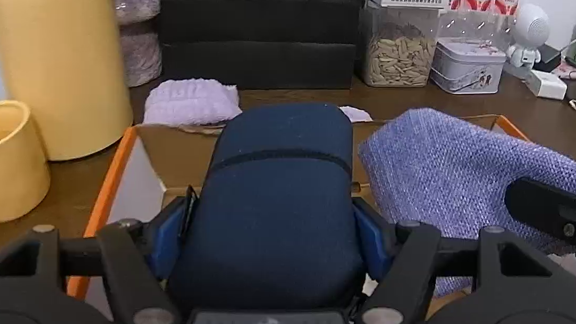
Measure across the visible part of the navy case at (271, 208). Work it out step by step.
Real size ~ 5.7 cm
Edge pixels: (192, 211), (352, 205)
Size in pixels = sqrt((352 - 192)**2 + (211 - 205)**2) = 160 px
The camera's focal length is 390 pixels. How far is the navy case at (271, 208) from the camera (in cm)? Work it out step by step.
Distance from the camera = focal length * real size / size in pixels = 390 * 5.7 / 160 = 13.9 cm
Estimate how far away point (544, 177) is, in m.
0.14
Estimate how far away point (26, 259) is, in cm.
8.0
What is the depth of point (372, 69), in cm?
52.3
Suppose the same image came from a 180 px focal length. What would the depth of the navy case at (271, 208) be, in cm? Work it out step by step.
Distance from the camera = focal length * real size / size in pixels = 180 * 5.7 / 160 = 6.4 cm
